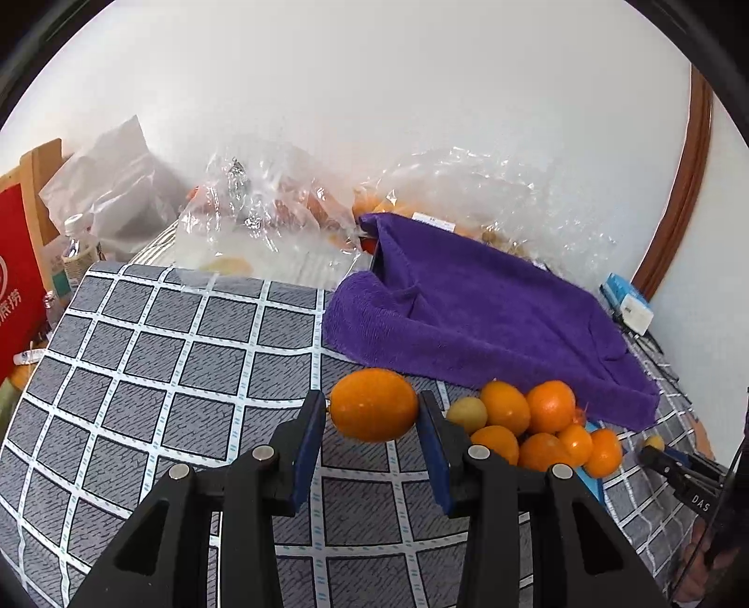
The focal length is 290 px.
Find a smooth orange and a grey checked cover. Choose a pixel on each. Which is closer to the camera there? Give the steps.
Smooth orange: at (373, 404), depth: about 10.3 cm
Grey checked cover: at (157, 372), depth: about 13.3 cm
Compare the depths: 10.3 < 13.3
Closer to the camera: smooth orange
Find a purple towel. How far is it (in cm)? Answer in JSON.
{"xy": [453, 309], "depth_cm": 25.3}
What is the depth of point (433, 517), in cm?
11.7
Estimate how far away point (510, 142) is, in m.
0.362
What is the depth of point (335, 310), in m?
0.183
